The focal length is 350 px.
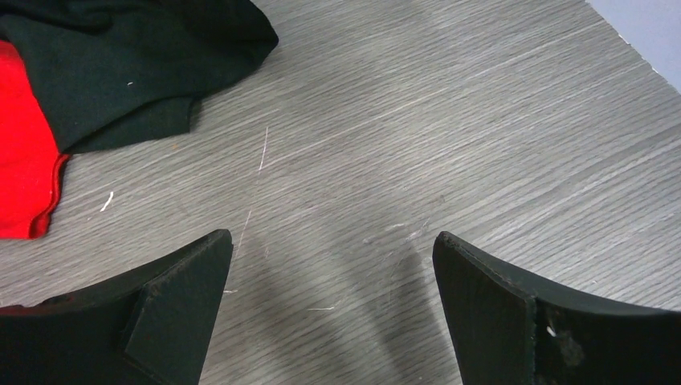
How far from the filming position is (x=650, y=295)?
16.4cm

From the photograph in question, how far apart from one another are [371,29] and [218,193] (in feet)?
0.483

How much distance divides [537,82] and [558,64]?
0.020m

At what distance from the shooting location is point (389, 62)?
0.725 feet

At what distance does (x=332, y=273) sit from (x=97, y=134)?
151mm

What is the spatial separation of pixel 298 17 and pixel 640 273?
249mm

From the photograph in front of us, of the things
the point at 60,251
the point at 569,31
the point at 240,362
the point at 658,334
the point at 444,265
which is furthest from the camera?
the point at 569,31

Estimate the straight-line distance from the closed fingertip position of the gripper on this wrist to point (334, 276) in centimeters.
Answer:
3.4

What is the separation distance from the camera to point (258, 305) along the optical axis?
17.1 cm

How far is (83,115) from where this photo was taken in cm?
18.5

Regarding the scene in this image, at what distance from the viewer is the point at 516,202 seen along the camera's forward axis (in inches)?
7.25

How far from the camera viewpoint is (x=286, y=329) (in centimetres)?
16.7

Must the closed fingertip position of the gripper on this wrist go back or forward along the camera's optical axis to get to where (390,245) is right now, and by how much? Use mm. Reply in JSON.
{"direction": "forward", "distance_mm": 30}

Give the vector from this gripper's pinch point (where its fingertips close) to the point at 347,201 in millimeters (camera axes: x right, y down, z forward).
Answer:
(9, -15, 39)

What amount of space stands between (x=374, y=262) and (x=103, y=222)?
0.150 metres

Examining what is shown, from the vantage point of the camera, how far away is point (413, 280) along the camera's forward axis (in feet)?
0.565

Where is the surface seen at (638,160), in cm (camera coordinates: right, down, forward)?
(16.7, -2.0, 19.0)

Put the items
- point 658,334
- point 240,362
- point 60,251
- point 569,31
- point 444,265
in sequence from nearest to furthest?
point 658,334 < point 444,265 < point 240,362 < point 60,251 < point 569,31

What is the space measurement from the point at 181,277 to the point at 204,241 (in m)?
0.024

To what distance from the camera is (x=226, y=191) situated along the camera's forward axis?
194 mm

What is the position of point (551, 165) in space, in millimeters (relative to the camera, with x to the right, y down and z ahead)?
(119, -17, 191)

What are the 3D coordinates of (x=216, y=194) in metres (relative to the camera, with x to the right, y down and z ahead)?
(-0.067, -0.001, 0.194)

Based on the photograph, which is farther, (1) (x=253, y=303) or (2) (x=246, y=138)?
(2) (x=246, y=138)

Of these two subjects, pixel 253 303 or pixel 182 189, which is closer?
pixel 253 303

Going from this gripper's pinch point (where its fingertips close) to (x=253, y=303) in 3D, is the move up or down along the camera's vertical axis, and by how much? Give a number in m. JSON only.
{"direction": "down", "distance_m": 0.035}

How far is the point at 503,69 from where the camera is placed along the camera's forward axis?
21.6 centimetres

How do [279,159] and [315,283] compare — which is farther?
[279,159]
